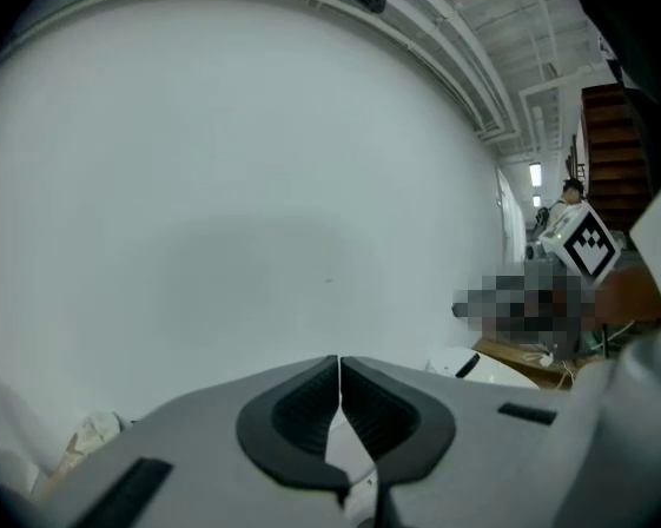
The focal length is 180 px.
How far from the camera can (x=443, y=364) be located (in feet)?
2.377

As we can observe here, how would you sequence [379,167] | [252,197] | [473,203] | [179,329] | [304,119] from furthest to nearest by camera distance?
[473,203] → [379,167] → [304,119] → [252,197] → [179,329]

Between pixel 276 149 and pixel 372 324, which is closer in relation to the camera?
pixel 276 149

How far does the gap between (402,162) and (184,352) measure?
1080 millimetres

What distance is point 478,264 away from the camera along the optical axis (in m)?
1.197

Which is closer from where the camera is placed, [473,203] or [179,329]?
[179,329]

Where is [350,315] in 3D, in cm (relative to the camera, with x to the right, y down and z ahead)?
(6.6, 17.2, 57.7)

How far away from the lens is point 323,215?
0.541 m

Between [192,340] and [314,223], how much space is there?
0.449 meters

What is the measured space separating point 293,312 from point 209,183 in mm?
409

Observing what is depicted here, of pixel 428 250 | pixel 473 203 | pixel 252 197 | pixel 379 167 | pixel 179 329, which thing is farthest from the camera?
pixel 473 203

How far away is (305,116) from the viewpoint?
1.701ft

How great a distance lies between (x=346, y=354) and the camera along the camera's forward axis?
564 millimetres

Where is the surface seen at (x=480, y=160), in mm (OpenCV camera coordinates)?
(1605, -1150, 1427)

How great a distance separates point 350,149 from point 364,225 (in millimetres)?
301

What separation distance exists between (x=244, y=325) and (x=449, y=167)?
1468mm

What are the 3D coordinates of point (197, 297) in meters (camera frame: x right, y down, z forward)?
(-0.314, 0.076, 0.362)

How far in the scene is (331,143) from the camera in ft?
1.858

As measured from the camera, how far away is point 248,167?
431 mm

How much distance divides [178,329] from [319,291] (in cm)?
38.5

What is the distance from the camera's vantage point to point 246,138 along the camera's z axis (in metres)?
0.427

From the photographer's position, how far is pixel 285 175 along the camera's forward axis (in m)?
0.483

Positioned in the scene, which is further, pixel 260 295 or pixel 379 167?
pixel 379 167
